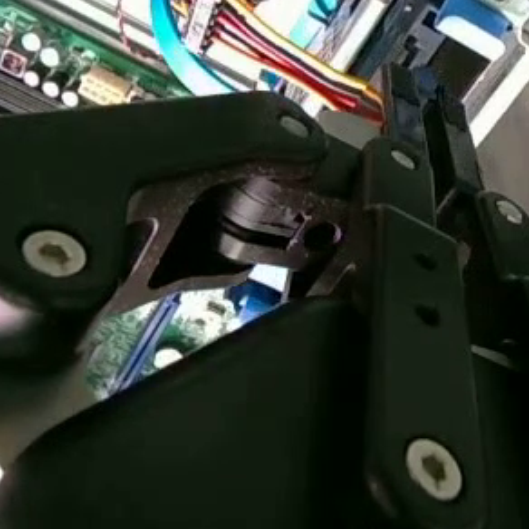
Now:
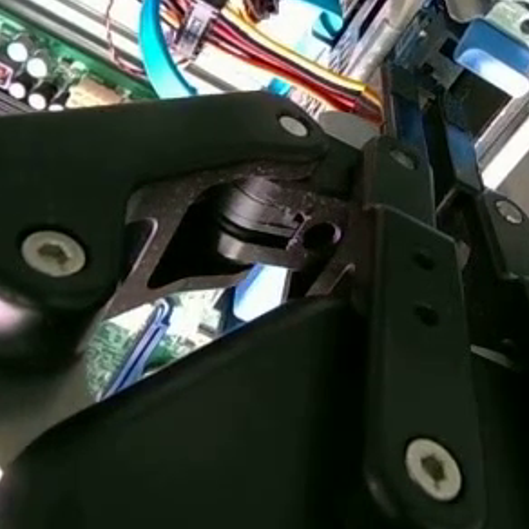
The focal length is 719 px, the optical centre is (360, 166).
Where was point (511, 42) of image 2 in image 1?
[486, 9]
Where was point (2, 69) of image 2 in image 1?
[17, 59]
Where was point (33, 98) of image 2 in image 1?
[47, 86]
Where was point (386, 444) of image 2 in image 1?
on the gripper
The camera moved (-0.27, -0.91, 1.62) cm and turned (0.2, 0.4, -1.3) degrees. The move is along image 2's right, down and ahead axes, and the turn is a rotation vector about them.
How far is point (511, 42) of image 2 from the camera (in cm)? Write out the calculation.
Match in image 1: (486, 9)
Lens distortion: small
With the camera's turn undone = (486, 9) rotated by (-0.2, -0.4, 1.3) degrees = (484, 15)
Shift in x = 484 - 511 = -27 px
Pixels from centre = 484 - 360 = 124 px
Depth = (focal length * move right - pixels from centre * move ahead) / shift = (719 * (-0.27) - 124 * 1.62) / (-27) = (-194.13 - 200.88) / (-27) = -395.01 / (-27) = 14.6 cm
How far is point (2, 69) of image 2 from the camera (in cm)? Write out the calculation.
Match in image 1: (17, 59)
Lens distortion: small
With the camera's turn undone = (17, 59) rotated by (-0.2, -0.4, 1.3) degrees = (14, 53)
Shift in y = 53 - 69 = -16 px
Pixels from centre = 53 - 166 = -113 px
Depth = (focal length * move down - pixels from centre * move ahead) / shift = (719 * (-0.91) - (-113) * 1.62) / (-16) = (-654.29 - (-183.06)) / (-16) = -471.23 / (-16) = 29.5 cm
